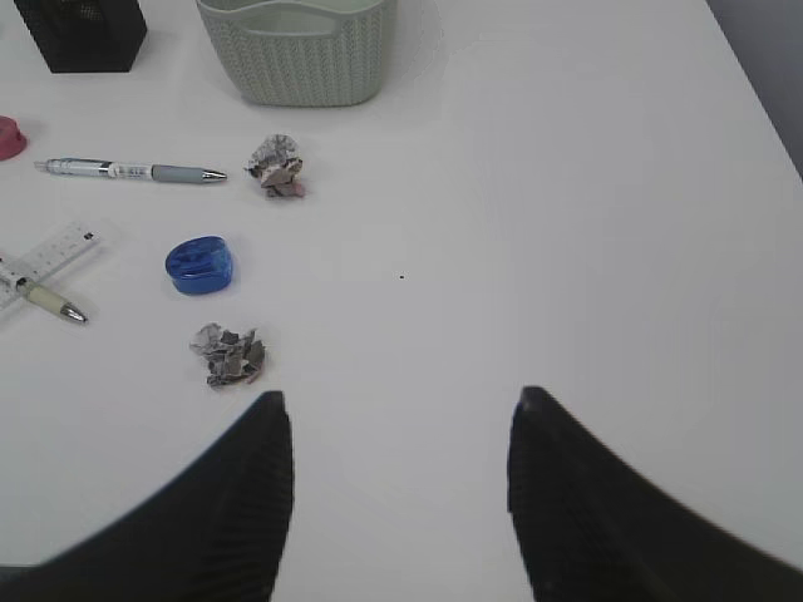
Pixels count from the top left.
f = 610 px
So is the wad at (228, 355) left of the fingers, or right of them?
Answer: left
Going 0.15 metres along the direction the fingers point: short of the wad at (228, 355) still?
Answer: yep
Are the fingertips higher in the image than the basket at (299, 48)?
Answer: nope
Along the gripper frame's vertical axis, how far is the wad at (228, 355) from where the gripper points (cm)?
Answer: 11.7 down
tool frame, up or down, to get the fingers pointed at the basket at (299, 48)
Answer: up
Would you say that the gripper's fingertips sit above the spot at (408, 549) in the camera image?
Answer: yep
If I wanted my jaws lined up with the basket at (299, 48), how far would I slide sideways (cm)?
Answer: 6.7 left
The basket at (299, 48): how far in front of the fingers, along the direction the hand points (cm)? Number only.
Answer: 39.9
